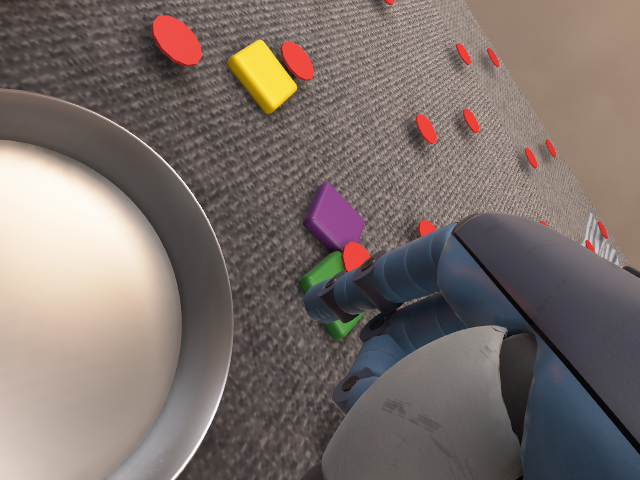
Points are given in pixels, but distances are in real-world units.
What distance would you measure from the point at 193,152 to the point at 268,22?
0.869 ft

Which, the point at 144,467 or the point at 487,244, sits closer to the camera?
the point at 487,244

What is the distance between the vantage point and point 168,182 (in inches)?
14.54

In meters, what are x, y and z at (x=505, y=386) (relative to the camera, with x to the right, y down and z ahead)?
(0.026, 0.020, 0.076)

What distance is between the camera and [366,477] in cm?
8.1

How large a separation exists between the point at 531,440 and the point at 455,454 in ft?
0.035

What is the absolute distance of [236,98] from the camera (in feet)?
1.849

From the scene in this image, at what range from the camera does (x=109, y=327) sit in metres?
0.348

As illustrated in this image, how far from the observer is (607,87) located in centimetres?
160.7

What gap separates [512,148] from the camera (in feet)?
4.003

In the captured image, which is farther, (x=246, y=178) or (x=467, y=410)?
(x=246, y=178)

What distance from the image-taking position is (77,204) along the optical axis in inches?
13.75

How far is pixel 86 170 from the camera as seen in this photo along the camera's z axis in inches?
14.15

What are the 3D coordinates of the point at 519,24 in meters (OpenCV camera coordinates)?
(0.586, -0.633, 1.595)

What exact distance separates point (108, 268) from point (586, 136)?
1.700 m

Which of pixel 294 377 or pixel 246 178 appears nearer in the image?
pixel 294 377

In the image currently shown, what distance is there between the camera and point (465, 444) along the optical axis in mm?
74

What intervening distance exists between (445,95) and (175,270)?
78.2 centimetres

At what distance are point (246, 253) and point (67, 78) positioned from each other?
20.0cm

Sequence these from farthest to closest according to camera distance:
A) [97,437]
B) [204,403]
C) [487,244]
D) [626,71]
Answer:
[626,71] > [204,403] > [97,437] > [487,244]

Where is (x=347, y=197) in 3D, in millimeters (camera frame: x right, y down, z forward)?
(33, -51, 645)

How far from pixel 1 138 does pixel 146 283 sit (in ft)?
0.413

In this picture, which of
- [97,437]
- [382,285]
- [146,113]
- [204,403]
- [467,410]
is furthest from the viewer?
[146,113]
